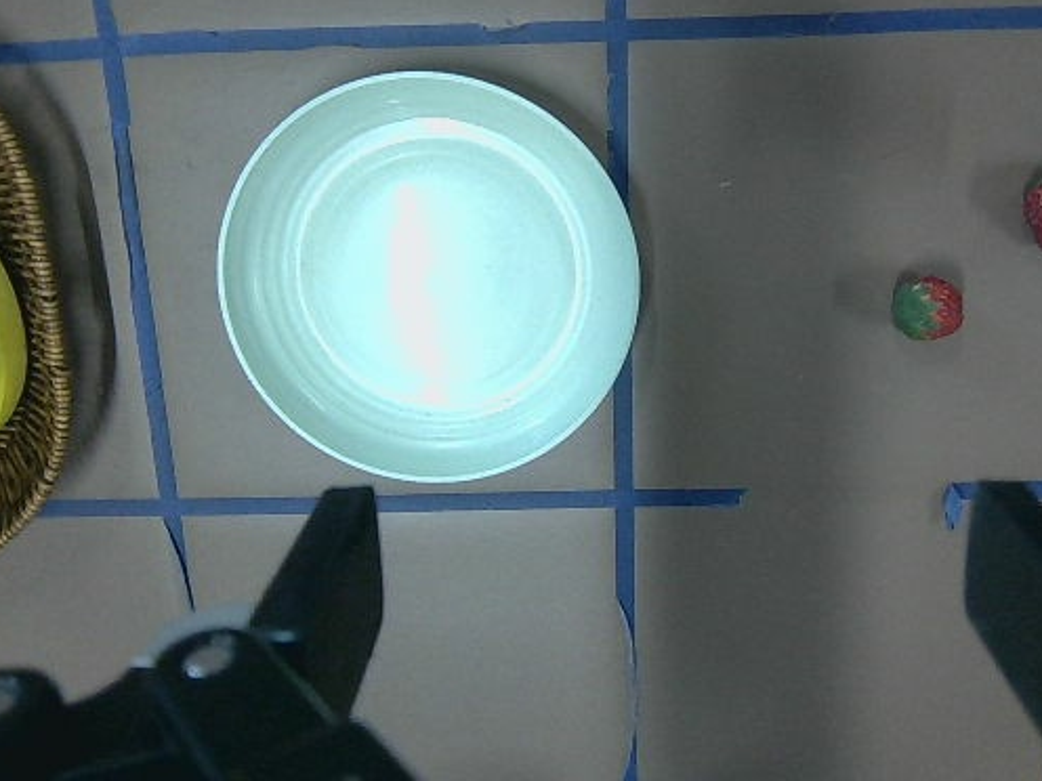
Query: With a single light equally far from each, which of the pale green plate located at [431, 267] or the strawberry located at [927, 303] would shade a tinier patch of the surface behind it?
Result: the strawberry
Query: To centre the strawberry located at [927, 303] in the frame, would a left or right pan of the camera help?
Result: right
Query: Which item needs a wide doorway for the arm to carry it through, the pale green plate located at [431, 267] or the strawberry located at [927, 303]?
Result: the pale green plate
